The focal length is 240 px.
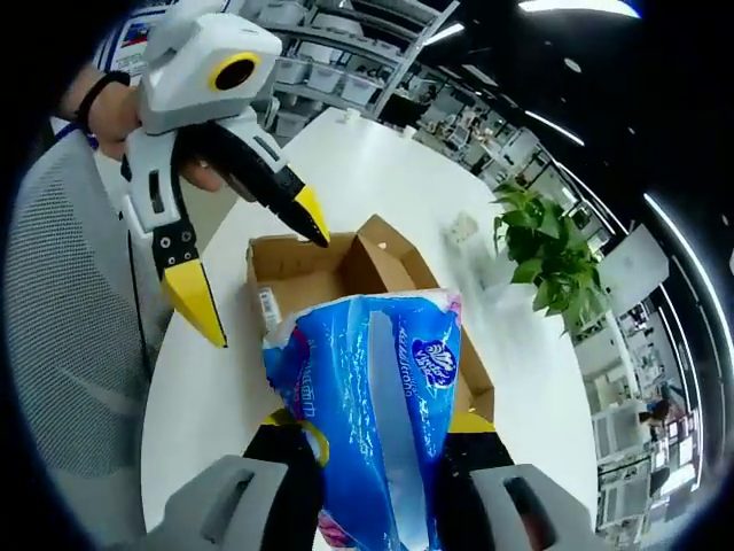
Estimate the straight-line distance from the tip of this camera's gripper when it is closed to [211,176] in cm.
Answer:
20.1

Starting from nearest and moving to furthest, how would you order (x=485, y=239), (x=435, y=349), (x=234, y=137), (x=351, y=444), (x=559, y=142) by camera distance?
(x=351, y=444), (x=435, y=349), (x=234, y=137), (x=485, y=239), (x=559, y=142)

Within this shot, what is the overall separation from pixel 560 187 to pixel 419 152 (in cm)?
527.9

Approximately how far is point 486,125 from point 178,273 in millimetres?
6148

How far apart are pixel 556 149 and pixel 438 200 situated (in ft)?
18.575

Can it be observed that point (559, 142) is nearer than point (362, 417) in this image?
No

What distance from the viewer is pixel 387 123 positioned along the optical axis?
6.285ft

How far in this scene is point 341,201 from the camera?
52.3 centimetres

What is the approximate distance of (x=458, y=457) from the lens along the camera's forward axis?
0.205 feet

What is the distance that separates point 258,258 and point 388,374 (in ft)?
0.863

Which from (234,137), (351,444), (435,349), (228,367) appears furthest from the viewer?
(228,367)

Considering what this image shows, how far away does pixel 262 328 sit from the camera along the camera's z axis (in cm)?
25.2

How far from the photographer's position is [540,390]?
19.24 inches

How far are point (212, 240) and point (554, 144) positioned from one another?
20.884 feet

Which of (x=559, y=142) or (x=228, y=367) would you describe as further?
(x=559, y=142)

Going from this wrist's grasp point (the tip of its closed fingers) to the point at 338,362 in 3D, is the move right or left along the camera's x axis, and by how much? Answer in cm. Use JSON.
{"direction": "left", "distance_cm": 2.4}

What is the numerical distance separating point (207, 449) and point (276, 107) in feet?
6.102

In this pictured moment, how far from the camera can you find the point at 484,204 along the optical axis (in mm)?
1109

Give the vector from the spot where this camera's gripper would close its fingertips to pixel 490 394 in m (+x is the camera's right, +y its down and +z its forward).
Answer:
(0.167, 0.103, 0.211)

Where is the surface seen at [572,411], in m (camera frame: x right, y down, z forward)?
(0.616, 0.369, 0.523)

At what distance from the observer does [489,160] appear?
4512 mm

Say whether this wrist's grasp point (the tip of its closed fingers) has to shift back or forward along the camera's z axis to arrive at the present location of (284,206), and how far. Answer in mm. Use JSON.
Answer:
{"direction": "forward", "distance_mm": 32}

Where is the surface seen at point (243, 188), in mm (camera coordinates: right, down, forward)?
(-105, -83, 153)

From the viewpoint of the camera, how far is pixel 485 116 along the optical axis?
13.172 feet

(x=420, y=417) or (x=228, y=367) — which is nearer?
(x=420, y=417)

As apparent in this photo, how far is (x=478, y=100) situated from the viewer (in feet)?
12.412

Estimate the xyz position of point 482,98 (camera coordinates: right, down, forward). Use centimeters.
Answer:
(231.0, -444.0, 372.6)
